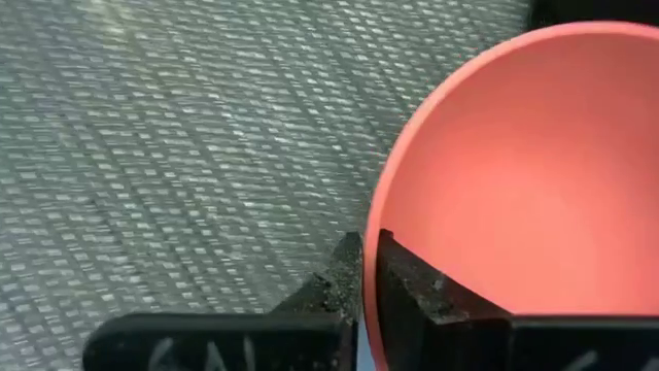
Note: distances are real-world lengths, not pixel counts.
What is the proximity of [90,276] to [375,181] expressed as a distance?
13.4 cm

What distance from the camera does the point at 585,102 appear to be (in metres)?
0.12

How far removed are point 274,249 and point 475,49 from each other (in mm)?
146

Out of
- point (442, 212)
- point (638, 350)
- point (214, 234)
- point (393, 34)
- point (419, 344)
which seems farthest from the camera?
point (393, 34)

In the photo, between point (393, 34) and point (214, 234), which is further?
point (393, 34)

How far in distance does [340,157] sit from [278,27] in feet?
0.24

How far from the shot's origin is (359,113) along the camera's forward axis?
165mm

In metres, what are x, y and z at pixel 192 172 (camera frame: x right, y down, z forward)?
(-0.064, -0.007, 0.153)

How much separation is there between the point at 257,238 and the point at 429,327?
10.9 cm

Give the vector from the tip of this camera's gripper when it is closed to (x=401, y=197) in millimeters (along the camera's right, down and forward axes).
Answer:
(14, -15, 5)

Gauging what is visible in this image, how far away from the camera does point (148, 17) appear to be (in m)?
0.16

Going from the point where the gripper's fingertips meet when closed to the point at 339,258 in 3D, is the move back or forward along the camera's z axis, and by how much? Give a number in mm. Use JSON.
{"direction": "back", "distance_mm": 25}

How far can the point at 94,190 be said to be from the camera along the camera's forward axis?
147 millimetres

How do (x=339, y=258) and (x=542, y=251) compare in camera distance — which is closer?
(x=339, y=258)

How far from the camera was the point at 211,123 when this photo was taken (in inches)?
6.15

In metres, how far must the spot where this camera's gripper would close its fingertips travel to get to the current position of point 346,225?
0.05

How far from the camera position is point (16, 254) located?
141 millimetres

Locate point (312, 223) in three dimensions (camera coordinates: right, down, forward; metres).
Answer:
(-0.008, 0.017, 0.156)

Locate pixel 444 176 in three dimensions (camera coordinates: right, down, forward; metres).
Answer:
(0.042, -0.004, 0.123)

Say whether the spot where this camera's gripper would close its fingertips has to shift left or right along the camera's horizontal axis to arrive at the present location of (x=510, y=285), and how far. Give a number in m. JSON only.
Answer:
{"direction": "right", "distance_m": 0.060}

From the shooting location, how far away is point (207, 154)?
154mm

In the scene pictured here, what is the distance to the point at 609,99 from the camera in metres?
0.12

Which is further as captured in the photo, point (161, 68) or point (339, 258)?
point (161, 68)

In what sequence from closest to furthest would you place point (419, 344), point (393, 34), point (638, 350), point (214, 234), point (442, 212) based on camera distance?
1. point (638, 350)
2. point (419, 344)
3. point (442, 212)
4. point (214, 234)
5. point (393, 34)

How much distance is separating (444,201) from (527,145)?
0.133 ft

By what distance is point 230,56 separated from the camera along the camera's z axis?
161 mm

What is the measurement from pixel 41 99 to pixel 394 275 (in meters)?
0.17
